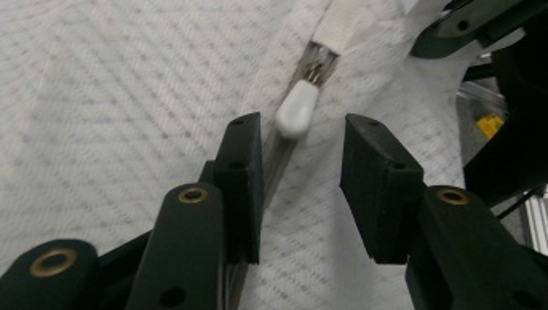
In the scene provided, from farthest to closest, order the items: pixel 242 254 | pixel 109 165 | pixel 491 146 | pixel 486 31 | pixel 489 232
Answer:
pixel 491 146 → pixel 109 165 → pixel 486 31 → pixel 242 254 → pixel 489 232

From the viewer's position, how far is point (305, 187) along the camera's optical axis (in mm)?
120

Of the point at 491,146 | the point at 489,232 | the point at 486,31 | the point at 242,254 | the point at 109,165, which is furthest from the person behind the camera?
the point at 491,146

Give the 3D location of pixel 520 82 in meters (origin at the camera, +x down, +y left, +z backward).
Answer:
(-0.044, -0.150, -0.207)

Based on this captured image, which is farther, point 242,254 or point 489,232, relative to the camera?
point 242,254

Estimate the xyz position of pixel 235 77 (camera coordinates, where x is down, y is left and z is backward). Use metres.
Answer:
(-0.030, 0.015, -0.134)

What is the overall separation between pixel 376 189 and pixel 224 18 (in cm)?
9.4

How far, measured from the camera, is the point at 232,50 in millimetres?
135

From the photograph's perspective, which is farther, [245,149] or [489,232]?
[245,149]

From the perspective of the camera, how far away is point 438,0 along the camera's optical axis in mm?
101

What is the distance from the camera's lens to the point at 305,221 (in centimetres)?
12.5

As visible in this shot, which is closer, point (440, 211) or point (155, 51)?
point (440, 211)

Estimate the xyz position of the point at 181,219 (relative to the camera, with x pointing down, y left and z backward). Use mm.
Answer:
(12, 18, -67)

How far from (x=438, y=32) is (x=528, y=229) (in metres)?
0.972

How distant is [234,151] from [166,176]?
0.059 m

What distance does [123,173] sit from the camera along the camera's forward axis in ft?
0.436

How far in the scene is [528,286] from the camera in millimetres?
50

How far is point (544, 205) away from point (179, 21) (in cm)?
109.0

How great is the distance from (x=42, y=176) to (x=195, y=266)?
0.338ft

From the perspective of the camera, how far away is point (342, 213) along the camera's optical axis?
123mm

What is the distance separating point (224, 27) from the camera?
136 millimetres

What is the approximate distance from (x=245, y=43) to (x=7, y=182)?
101 mm

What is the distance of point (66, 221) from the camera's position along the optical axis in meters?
0.127
